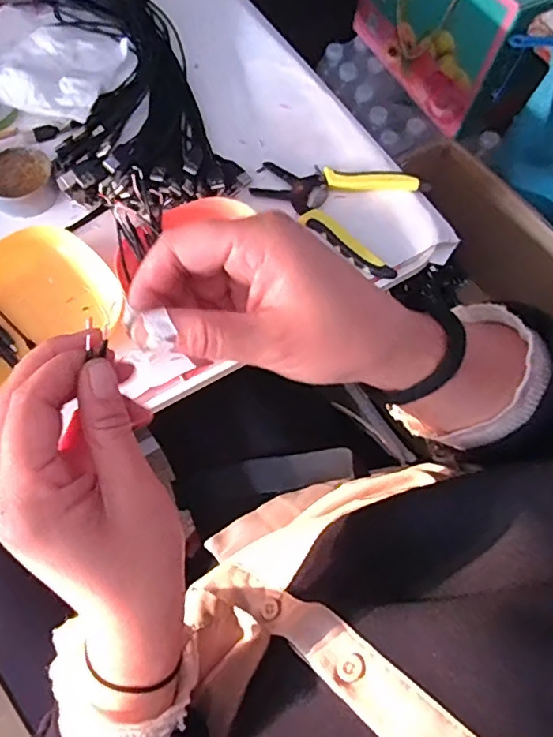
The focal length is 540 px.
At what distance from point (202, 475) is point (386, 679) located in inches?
13.45

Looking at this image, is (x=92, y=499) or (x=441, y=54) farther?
(x=441, y=54)

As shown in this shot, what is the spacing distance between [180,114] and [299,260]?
1.345 feet

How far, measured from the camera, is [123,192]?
18.49 inches

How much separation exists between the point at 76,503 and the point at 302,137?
1.516 ft

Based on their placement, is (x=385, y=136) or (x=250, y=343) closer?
(x=250, y=343)

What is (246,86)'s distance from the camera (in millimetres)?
579

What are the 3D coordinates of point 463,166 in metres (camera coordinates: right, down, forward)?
(0.267, -0.293, 0.792)

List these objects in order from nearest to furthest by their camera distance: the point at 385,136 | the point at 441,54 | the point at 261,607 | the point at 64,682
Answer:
the point at 64,682, the point at 261,607, the point at 441,54, the point at 385,136

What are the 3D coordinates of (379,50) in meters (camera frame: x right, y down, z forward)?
(0.183, -0.575, 0.972)

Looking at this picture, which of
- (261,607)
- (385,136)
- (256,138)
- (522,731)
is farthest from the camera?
(385,136)

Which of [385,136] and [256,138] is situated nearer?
[256,138]

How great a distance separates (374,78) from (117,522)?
1.03 m

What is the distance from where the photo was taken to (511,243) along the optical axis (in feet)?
2.61

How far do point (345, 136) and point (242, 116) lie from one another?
11.0cm

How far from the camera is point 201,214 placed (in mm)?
484

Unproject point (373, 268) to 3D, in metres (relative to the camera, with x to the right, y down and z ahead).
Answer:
(0.085, -0.090, 0.489)

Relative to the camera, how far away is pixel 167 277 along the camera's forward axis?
23.2cm

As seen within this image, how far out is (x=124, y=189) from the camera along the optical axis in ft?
1.54

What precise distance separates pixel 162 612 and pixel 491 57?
858mm

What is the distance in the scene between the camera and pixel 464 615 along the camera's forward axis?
0.23 m

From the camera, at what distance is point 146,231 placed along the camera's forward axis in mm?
460

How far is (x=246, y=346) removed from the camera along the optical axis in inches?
8.94
